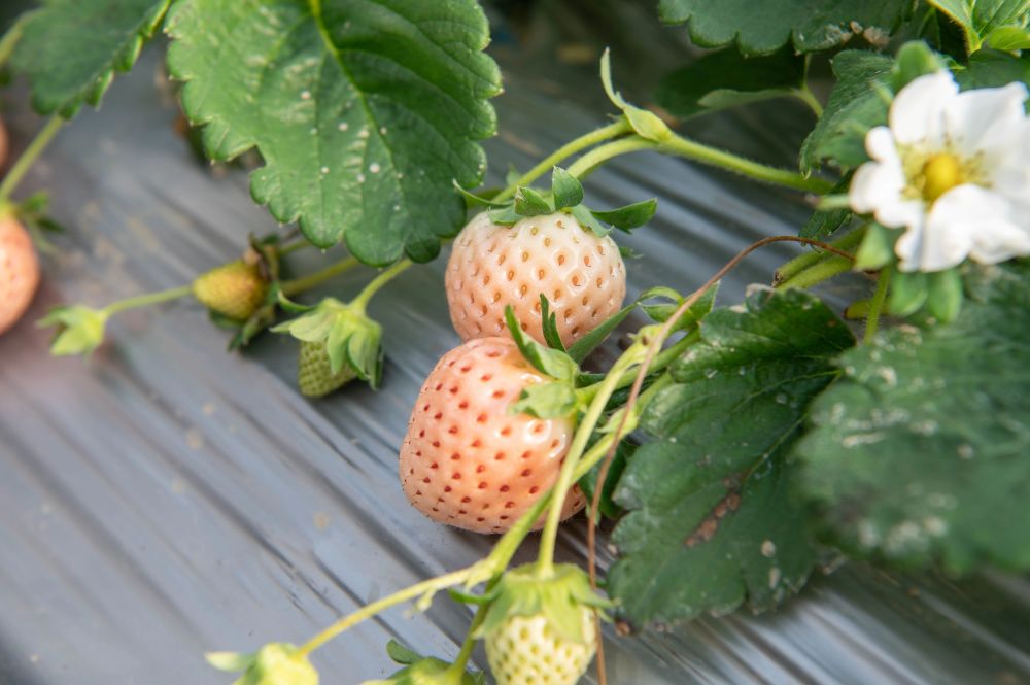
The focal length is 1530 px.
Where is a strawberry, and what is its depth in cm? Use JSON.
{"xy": [482, 442], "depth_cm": 27.6}
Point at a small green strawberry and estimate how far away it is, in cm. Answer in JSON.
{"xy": [335, 343], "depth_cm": 32.1}
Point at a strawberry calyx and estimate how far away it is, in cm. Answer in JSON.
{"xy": [563, 205], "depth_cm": 30.1}
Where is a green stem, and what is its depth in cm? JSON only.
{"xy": [578, 452], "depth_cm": 26.1}
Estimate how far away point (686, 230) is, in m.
0.37
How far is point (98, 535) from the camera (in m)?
0.34
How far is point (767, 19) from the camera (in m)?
0.32
